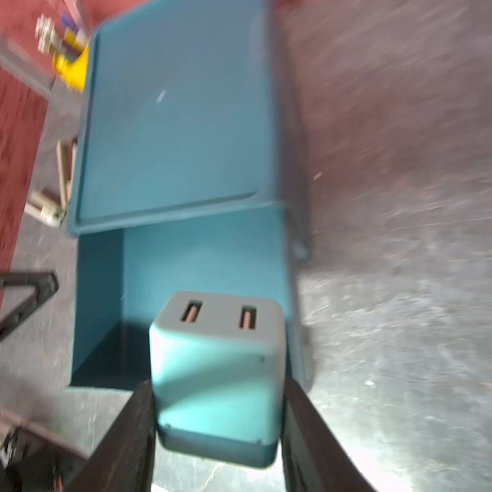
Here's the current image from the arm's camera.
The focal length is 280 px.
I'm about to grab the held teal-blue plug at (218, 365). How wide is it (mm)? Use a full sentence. To grasp the held teal-blue plug at (218, 365), the gripper must open about 39 millimetres.
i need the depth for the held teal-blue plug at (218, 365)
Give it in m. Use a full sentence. From where the picture was taken, the held teal-blue plug at (218, 365) is about 0.077 metres away.
